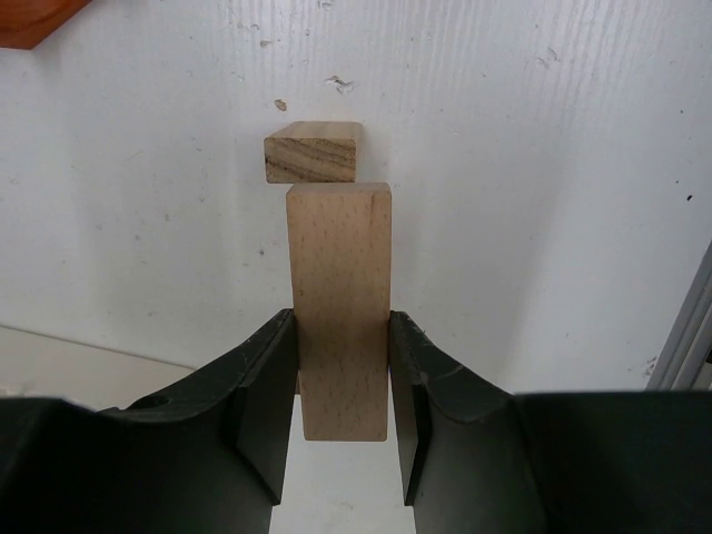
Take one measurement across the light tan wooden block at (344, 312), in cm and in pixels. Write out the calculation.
Real size ≈ 2.9 cm
Opposite edges: (295, 312), (388, 312)
Size in pixels = 388 − 295 = 93 px
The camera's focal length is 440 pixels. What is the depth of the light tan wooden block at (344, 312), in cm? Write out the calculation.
Distance = focal length × real size ÷ size in pixels = 440 × 2.9 ÷ 93 = 13.7 cm
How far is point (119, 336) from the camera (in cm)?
24.2
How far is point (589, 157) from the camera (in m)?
0.193
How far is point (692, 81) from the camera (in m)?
0.179
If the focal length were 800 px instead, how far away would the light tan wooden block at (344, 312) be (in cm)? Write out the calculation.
Distance = focal length × real size ÷ size in pixels = 800 × 2.9 ÷ 93 = 24.9 cm
